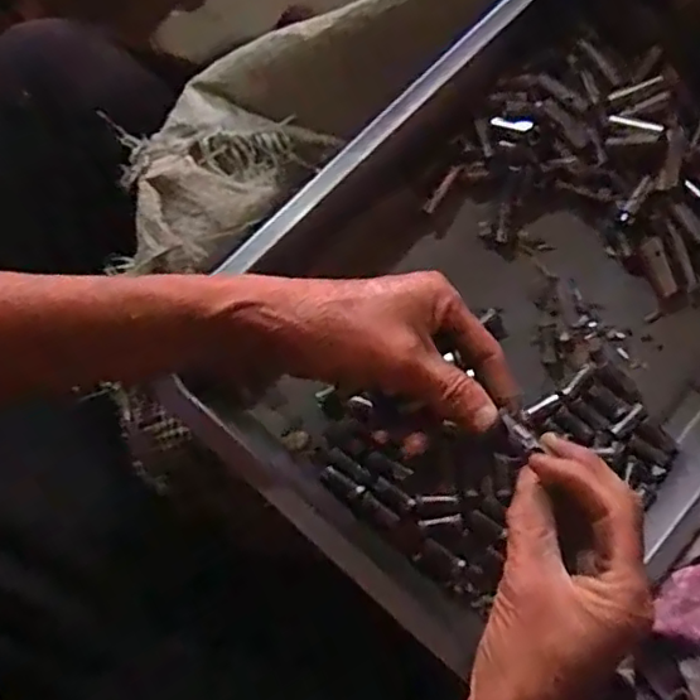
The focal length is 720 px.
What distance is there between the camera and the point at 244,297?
1.060ft

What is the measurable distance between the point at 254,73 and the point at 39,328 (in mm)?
247

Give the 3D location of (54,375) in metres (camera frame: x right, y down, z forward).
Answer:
(-0.128, 0.011, 0.352)

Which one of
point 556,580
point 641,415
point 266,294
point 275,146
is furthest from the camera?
point 275,146

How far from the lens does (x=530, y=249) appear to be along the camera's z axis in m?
0.440

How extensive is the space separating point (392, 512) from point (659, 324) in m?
0.201

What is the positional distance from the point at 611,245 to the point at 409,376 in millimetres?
195

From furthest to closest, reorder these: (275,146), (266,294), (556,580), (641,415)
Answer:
(275,146)
(641,415)
(266,294)
(556,580)

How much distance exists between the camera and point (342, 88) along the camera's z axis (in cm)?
48.5

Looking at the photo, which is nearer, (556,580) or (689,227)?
(556,580)

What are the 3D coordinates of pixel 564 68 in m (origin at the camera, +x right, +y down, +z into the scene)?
(0.141, -0.184, 0.450)

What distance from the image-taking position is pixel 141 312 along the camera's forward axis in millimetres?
330

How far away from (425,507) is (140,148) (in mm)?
287

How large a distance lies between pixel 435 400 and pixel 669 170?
0.222 metres

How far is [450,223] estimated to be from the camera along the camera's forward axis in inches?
17.37

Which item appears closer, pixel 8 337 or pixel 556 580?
pixel 556 580

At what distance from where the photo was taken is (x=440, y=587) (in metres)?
0.390

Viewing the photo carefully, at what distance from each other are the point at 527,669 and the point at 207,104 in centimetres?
40.5

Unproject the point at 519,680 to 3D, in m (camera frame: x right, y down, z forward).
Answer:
(0.067, 0.129, 0.272)

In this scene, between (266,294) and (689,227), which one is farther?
(689,227)

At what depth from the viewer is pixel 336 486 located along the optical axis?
0.403 metres

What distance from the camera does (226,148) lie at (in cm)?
48.9

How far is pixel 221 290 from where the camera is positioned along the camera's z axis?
0.325m
